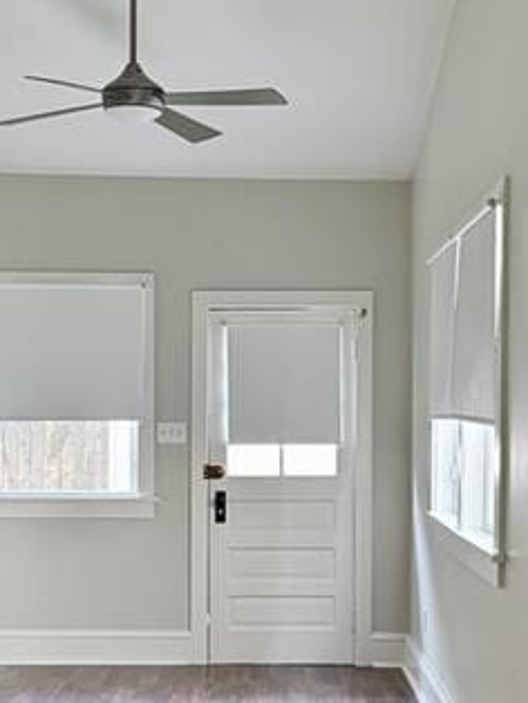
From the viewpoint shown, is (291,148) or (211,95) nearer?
(211,95)

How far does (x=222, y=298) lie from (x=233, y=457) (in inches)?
35.1

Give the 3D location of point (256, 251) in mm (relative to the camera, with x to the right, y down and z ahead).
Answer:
(-45, -551, 6437)

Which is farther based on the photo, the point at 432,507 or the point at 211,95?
the point at 432,507

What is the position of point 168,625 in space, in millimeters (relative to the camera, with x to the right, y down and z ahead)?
(-532, 1535, 6312)

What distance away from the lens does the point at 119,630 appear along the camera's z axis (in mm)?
6302

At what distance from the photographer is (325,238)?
6436 millimetres

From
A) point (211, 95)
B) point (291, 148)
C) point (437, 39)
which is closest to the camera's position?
point (211, 95)

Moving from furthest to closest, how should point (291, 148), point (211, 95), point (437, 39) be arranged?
point (291, 148)
point (437, 39)
point (211, 95)

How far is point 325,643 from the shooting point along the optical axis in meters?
6.33

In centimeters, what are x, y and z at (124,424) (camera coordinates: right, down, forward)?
(-79, 41, 644)

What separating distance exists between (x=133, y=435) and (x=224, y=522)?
0.72m

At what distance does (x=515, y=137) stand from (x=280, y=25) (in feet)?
6.33

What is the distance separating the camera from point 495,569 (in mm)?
3554

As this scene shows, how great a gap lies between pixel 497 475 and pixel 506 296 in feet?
1.78

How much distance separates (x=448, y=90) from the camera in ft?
16.4

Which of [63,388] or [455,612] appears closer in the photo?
[455,612]

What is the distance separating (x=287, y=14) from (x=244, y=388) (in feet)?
7.17

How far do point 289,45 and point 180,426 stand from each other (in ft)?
7.28

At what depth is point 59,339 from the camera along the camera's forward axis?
6.39 m

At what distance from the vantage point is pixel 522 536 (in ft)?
10.4

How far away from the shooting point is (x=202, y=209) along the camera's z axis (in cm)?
644

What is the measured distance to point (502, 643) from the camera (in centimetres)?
356
